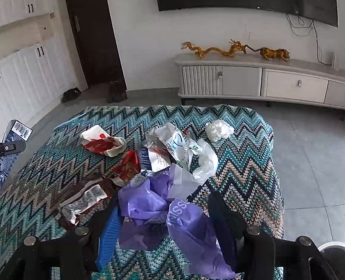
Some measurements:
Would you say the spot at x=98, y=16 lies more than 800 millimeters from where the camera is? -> Yes.
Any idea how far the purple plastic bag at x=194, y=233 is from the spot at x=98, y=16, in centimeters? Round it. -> About 261 centimeters.
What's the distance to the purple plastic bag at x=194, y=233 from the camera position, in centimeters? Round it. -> About 10 centimeters.
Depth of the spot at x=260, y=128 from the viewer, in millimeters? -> About 400 millimeters.
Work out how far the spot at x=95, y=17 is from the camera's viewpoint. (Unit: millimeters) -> About 1883 millimeters.
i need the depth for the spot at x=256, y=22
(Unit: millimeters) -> About 1155 millimeters.
